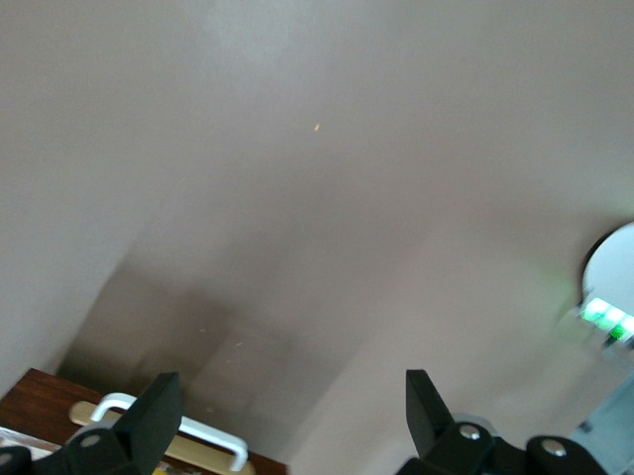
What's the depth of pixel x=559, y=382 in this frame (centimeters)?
65.7 cm

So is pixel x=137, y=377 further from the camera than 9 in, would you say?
yes

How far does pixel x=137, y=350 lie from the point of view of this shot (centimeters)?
52.4 cm

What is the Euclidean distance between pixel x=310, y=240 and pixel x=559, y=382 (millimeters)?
515 mm

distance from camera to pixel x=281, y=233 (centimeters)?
49.9 cm

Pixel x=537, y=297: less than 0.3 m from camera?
no

